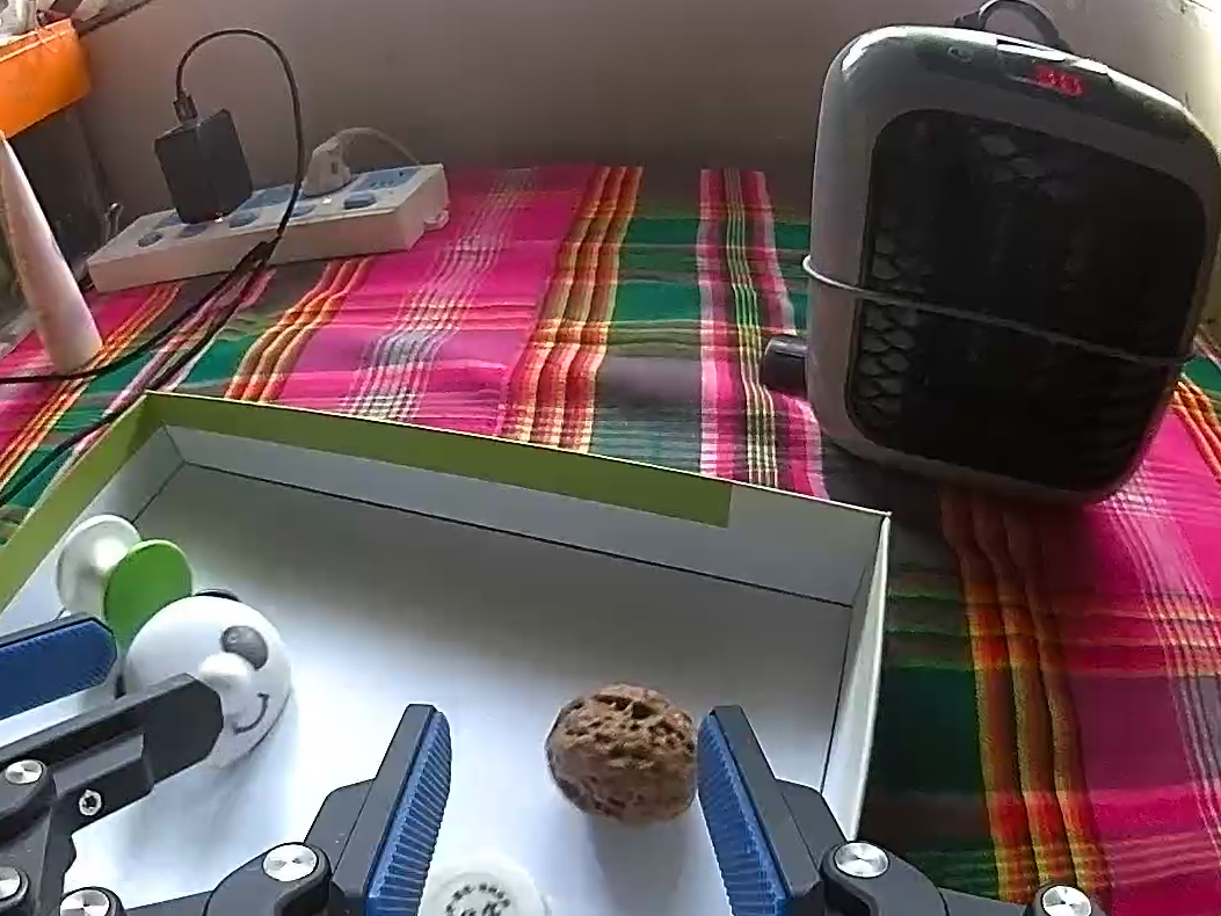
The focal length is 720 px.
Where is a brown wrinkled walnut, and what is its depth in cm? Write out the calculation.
Location: (619, 749)
Edges: (620, 684), (620, 821)
Size in the image = 821 - 684 = 137 px
Actual size ≈ 2.7 cm
Depth = focal length · actual size / size in the image = 720 · 2.7 / 137 = 14.2 cm
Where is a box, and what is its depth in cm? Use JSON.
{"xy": [485, 581], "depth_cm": 19.3}
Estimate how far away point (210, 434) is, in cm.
22.4
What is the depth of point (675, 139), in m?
0.43
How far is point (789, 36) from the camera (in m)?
0.36
